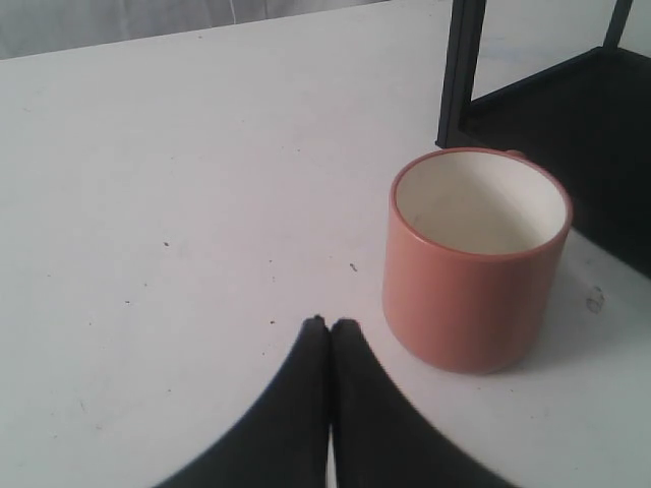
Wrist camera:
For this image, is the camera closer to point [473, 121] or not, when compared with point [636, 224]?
No
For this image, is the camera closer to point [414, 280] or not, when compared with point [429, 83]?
Yes
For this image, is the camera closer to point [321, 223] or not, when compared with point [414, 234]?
No
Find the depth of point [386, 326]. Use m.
About 0.290 metres.
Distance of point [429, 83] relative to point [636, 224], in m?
I'd say 0.257 metres.
